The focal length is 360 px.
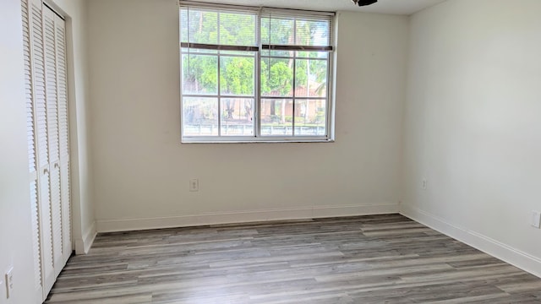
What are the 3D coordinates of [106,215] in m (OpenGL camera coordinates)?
(-1.62, -0.63, -3.55)

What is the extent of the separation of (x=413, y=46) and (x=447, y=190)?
1.65 meters

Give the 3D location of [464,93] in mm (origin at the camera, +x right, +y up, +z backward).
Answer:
(1811, 549, -3352)

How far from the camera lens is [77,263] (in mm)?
2801

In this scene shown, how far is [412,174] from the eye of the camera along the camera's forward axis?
4094 mm

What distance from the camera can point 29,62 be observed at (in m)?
2.01

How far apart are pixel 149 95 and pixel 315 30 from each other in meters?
1.91

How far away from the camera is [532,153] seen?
8.98 ft

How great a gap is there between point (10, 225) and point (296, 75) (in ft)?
9.77

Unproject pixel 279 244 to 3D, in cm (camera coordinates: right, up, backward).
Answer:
(8, -84, -326)

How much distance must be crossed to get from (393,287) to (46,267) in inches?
90.6

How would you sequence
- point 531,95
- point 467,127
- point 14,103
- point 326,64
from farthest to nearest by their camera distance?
point 326,64
point 467,127
point 531,95
point 14,103

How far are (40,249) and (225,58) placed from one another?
240 centimetres

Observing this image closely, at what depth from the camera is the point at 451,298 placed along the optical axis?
2.35 metres

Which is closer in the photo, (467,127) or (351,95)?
(467,127)

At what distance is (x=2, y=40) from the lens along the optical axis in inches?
62.5

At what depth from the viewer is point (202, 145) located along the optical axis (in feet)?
12.1

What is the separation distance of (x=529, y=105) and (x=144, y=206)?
350cm

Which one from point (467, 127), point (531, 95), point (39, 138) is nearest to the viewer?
point (39, 138)

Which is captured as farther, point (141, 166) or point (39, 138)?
point (141, 166)

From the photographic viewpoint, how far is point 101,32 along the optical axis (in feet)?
11.0

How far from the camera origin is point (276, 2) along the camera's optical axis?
11.7ft

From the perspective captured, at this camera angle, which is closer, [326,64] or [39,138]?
[39,138]
